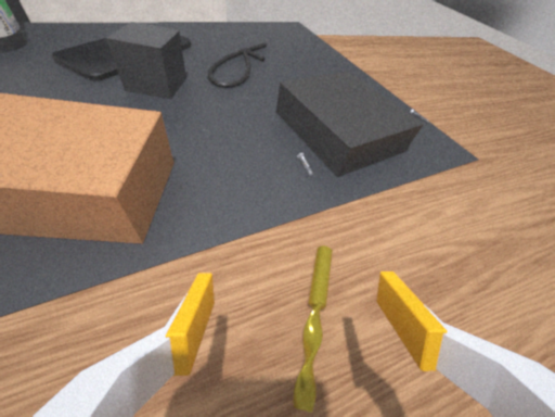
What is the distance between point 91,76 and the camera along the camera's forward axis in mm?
279

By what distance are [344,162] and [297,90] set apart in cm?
9.5

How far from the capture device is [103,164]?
0.144 m

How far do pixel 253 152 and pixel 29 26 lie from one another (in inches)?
15.17

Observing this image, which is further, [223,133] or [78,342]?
[223,133]

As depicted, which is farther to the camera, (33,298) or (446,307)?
(446,307)

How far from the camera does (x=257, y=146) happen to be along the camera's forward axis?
0.250 m

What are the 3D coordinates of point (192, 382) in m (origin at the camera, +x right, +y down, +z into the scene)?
(-0.044, 0.089, 0.129)

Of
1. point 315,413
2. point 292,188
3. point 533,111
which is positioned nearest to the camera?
point 315,413

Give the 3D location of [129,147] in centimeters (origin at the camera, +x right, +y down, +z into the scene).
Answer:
(-9.1, -3.8, 15.5)

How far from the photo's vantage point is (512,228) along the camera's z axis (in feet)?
0.745

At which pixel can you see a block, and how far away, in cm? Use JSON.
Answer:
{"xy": [149, 59], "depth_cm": 25.0}

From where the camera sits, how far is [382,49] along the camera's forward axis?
47.6 centimetres

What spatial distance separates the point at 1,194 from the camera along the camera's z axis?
131 millimetres

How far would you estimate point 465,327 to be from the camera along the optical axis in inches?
6.51

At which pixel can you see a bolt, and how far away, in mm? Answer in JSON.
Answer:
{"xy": [305, 163], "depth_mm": 236}

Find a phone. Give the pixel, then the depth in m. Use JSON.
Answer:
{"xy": [93, 59], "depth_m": 0.297}

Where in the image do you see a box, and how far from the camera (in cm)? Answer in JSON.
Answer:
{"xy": [80, 169], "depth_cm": 13.9}

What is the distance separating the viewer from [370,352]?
0.487 feet

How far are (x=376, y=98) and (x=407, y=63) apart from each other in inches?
10.20
